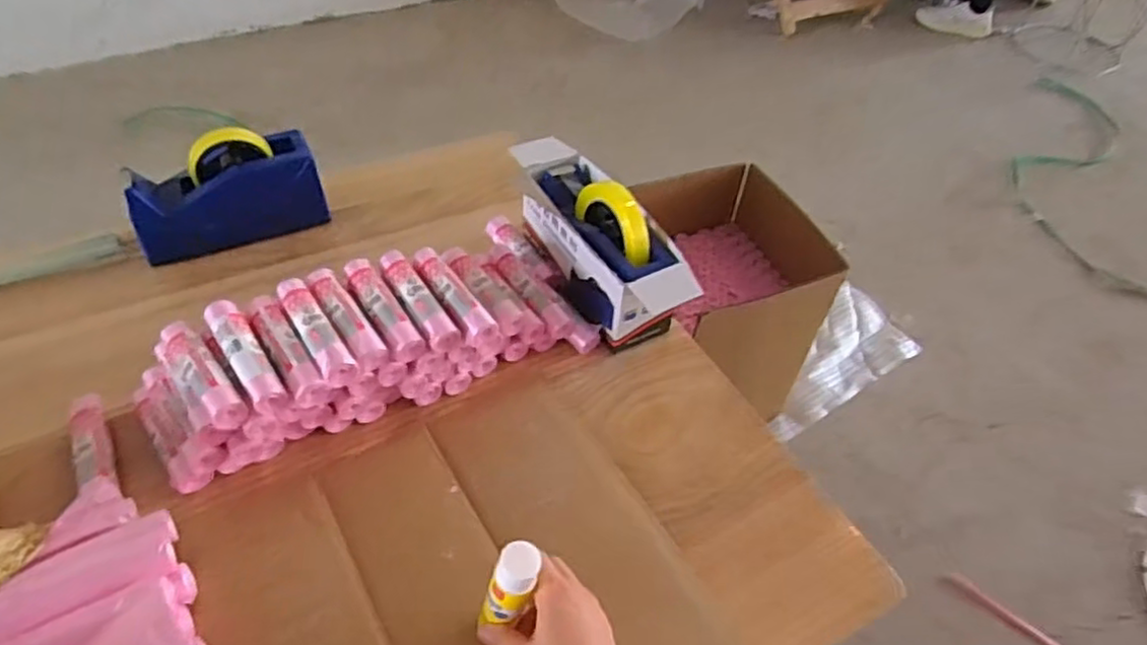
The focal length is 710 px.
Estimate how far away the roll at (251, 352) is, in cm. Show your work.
Endpoints: (215, 301), (279, 418)
Physical size ≈ 11.5 cm
Size in pixels = √((279 − 215)² + (418 − 301)²) = 133 px
Distance = focal length × physical size ÷ size in pixels = 710 × 11.5 ÷ 133 = 61.4 cm
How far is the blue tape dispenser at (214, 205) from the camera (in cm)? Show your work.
Endpoints: (127, 213), (317, 165)
Physical size ≈ 21.8 cm
Size in pixels = √((317 − 127)² + (213 − 165)²) = 196 px
Distance = focal length × physical size ÷ size in pixels = 710 × 21.8 ÷ 196 = 79.0 cm
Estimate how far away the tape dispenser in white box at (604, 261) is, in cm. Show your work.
Endpoints: (543, 137), (653, 322)
Physical size ≈ 23.2 cm
Size in pixels = √((653 − 543)² + (322 − 137)²) = 215 px
Distance = focal length × physical size ÷ size in pixels = 710 × 23.2 ÷ 215 = 76.6 cm
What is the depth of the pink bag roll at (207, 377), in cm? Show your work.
Endpoints: (164, 329), (232, 431)
Physical size ≈ 10.4 cm
Size in pixels = √((232 − 164)² + (431 − 329)²) = 123 px
Distance = focal length × physical size ÷ size in pixels = 710 × 10.4 ÷ 123 = 60.0 cm
